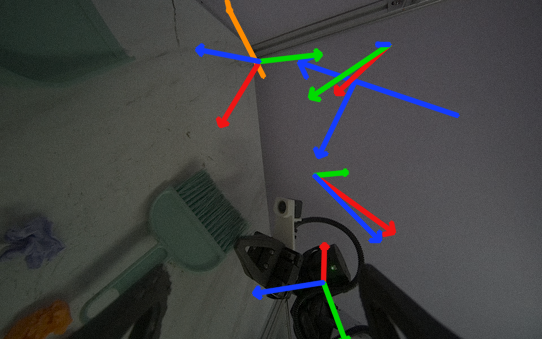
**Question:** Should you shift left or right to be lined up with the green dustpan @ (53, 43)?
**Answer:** left

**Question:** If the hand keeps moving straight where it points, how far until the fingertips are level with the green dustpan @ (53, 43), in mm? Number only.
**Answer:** 136

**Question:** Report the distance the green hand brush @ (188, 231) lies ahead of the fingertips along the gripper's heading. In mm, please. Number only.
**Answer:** 143

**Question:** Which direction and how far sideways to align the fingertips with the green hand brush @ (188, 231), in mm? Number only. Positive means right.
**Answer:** -108

